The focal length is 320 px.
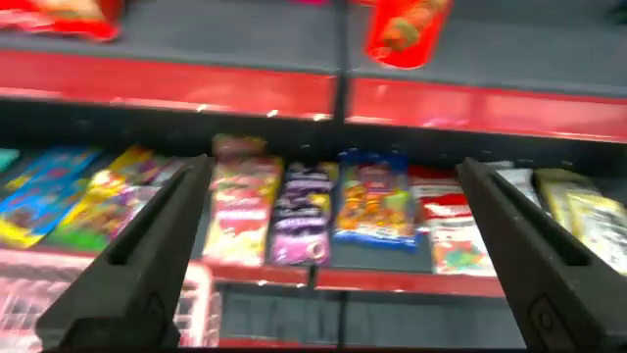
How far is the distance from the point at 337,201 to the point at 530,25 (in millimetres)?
425

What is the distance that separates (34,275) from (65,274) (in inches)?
2.63

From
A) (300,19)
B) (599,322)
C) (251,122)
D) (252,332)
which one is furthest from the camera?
(252,332)

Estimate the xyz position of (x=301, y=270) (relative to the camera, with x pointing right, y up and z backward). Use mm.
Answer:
(-23, -162, -596)

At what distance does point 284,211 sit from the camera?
25.98 inches

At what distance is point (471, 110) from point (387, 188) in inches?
15.84

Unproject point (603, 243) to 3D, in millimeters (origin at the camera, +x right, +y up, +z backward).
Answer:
(605, -123, -658)

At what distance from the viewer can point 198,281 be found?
0.359 metres

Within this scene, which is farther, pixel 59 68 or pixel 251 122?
pixel 251 122

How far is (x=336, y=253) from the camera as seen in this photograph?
0.616 meters

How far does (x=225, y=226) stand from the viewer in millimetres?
619

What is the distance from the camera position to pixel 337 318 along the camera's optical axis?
0.942 metres

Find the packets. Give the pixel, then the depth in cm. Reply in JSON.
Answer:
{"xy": [304, 210], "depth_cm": 66.1}

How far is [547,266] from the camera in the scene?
0.259ft

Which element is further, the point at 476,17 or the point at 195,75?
the point at 476,17

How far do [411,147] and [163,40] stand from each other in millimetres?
593

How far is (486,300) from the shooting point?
101.4 centimetres

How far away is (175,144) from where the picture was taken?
2.509 feet
